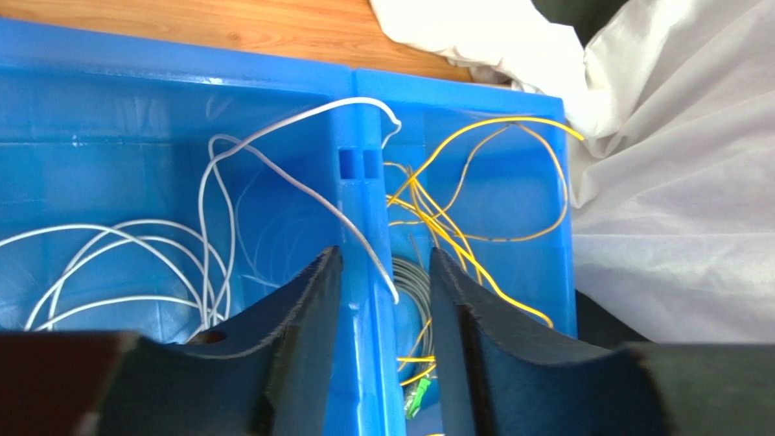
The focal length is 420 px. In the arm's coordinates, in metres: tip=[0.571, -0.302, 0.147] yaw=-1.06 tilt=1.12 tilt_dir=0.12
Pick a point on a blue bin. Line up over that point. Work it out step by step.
Blue bin: at (112, 76)
Spot straight below the gripper: (367, 259)
Offset right in the image ≈ -0.084 m
Offset up in the image ≈ 0.049 m
Image right, in the arm's axes = (cos(yaw), sin(yaw)) = (cos(-1.06), sin(-1.06)) = (0.489, -0.872)
Image up, in the arm's axes = (-sin(yaw), cos(yaw)) = (0.872, 0.489)
Move = offset right · image right + offset up · image up = -0.084 · (0.489, -0.872) + 0.049 · (0.872, 0.489) = (0.002, 0.097) m
Target = tip + move = (0.571, -0.302) + (0.002, 0.097) = (0.573, -0.205) m
Length of the move = √(0.002² + 0.097²) = 0.097 m
Lined up already (within 0.02 m)? 0.097 ≥ 0.02, so no
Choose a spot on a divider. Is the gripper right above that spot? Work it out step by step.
Divider: at (361, 193)
Spot straight below the gripper: (367, 259)
Offset right in the image ≈ -0.001 m
Offset up in the image ≈ 0.025 m
Image right, in the arm's axes = (cos(yaw), sin(yaw)) = (cos(-1.06), sin(-1.06)) = (0.489, -0.872)
Image up, in the arm's axes = (-sin(yaw), cos(yaw)) = (0.872, 0.489)
Move = offset right · image right + offset up · image up = -0.001 · (0.489, -0.872) + 0.025 · (0.872, 0.489) = (0.021, 0.013) m
Target = tip + move = (0.571, -0.302) + (0.021, 0.013) = (0.592, -0.289) m
Length of the move = √(0.021² + 0.013²) = 0.025 m
Lined up (within 0.02 m)? 0.025 ≥ 0.02, so no
